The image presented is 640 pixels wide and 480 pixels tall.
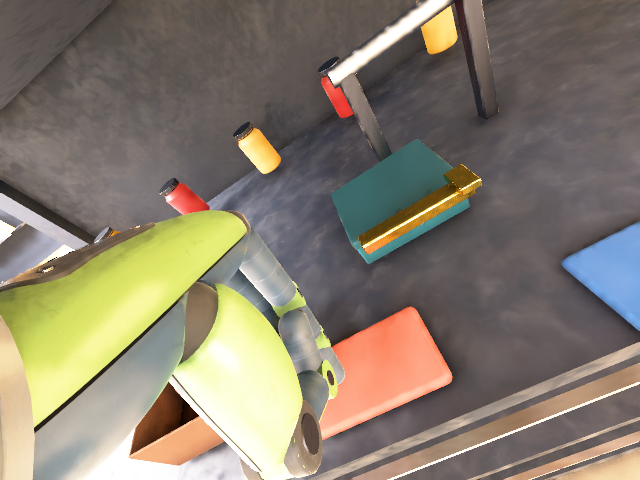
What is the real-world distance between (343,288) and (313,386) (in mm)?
308

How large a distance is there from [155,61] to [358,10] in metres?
0.500

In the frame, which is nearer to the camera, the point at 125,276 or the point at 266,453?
the point at 125,276

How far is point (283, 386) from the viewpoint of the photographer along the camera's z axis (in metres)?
0.085

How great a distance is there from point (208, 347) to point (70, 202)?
1063mm

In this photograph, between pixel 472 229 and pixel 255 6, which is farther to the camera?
pixel 255 6

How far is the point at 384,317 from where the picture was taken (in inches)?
14.30

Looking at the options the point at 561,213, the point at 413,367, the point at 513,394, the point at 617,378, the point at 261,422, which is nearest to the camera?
the point at 261,422

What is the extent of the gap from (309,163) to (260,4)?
367mm

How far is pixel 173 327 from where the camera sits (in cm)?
6.5

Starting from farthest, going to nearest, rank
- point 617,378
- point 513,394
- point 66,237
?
point 66,237 → point 513,394 → point 617,378

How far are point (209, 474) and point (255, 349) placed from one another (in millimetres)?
398

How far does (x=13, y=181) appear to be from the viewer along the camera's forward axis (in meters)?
0.793

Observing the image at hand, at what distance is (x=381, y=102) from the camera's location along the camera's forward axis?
0.723 metres

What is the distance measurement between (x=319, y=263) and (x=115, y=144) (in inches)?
27.20

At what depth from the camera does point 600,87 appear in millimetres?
403

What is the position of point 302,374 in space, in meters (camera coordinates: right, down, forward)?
(-0.008, 0.059, 0.129)

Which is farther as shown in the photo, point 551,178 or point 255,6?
point 255,6

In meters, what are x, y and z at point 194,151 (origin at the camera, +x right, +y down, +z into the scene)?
(-0.359, -0.253, 0.836)

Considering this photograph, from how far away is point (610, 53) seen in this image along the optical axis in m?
0.431

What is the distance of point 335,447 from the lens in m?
0.303

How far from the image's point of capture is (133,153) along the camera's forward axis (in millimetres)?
808

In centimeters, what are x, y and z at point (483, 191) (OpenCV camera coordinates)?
(22.4, -6.6, 40.0)
